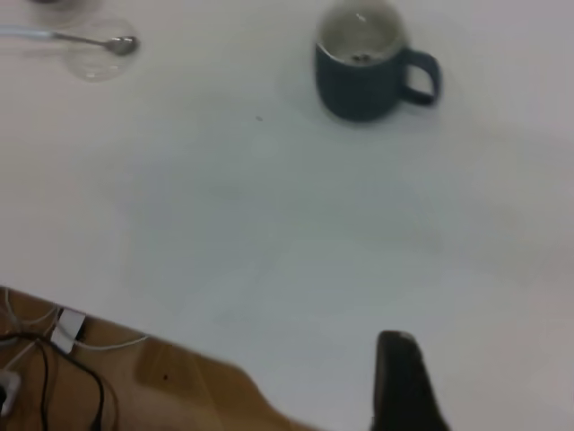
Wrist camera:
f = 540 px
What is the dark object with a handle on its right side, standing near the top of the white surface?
A mug

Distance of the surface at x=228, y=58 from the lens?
59.8 cm

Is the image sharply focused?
No, the image is somewhat blurry and lacks fine detail.

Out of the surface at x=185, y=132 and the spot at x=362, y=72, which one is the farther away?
The surface at x=185, y=132

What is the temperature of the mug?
The temperature of the mug cannot be determined from the photo.

